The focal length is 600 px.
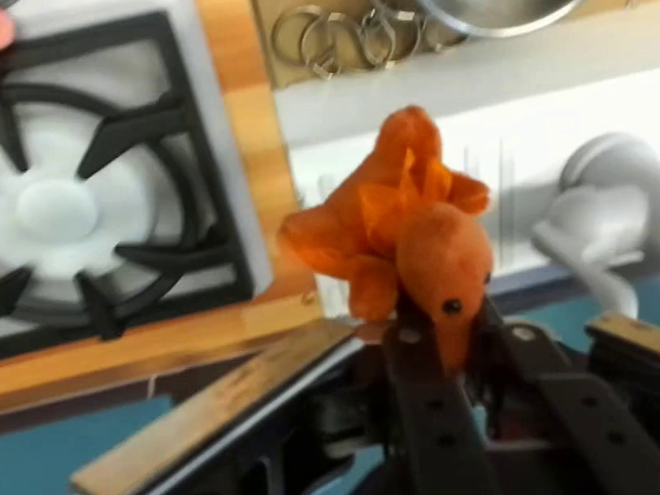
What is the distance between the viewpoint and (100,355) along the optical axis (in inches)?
12.62

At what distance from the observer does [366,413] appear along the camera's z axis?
0.390ft

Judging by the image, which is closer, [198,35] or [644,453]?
[644,453]

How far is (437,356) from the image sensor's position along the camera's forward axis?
0.382 ft

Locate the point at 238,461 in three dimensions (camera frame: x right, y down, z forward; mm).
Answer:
(-15, 35, 97)

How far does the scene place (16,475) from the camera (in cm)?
26.5

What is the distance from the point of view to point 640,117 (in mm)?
287

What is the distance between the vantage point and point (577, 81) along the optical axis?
0.284 m

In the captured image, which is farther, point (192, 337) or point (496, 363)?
point (192, 337)

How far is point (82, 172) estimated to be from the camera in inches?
9.11

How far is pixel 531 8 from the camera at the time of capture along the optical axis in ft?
1.000

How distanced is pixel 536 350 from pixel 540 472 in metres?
0.035

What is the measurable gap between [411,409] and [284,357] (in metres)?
0.033

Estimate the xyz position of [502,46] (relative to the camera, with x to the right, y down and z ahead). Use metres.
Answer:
(0.097, -0.112, 0.332)

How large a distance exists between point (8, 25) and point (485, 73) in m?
0.217

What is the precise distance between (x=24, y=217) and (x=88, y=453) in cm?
10.5

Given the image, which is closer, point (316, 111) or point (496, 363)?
point (496, 363)

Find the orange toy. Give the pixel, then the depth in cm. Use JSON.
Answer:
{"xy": [401, 227], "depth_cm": 14.5}
